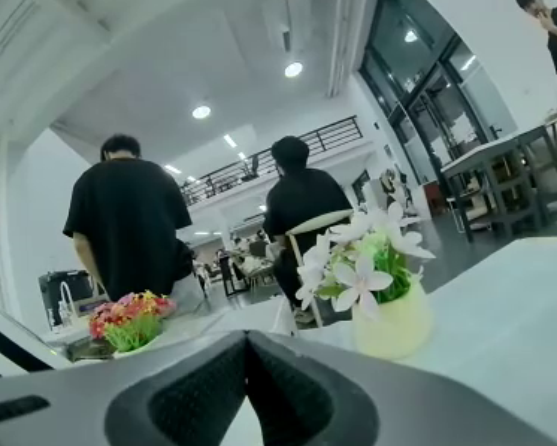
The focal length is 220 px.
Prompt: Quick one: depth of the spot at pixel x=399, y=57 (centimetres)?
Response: 397.9cm

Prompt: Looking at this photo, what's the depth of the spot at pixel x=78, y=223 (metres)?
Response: 0.696m

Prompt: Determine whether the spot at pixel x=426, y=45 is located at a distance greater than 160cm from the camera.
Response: yes

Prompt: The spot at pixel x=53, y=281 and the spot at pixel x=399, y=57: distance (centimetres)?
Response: 679.5cm

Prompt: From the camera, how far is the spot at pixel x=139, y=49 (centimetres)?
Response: 126.5cm

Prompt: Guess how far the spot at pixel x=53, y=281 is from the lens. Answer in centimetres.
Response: 151.5cm

